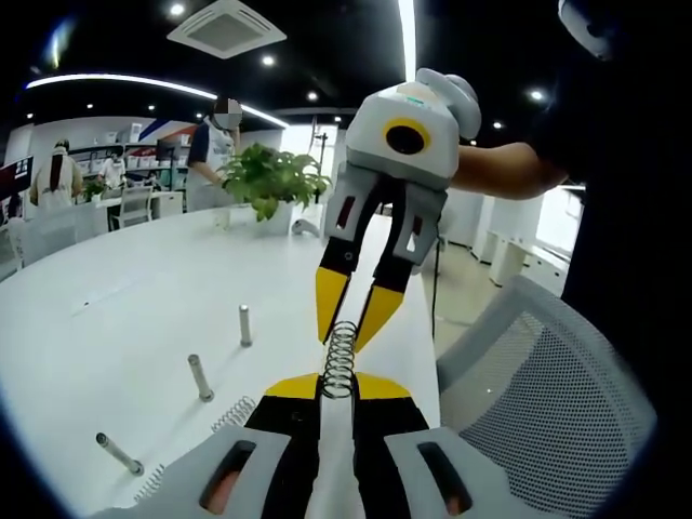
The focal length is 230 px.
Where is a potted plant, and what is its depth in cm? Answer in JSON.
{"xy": [267, 178], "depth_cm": 70.5}
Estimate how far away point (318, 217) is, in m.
1.208
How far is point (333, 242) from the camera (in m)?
0.147
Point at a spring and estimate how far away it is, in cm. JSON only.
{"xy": [337, 378], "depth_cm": 10.2}
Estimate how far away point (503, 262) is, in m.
3.147
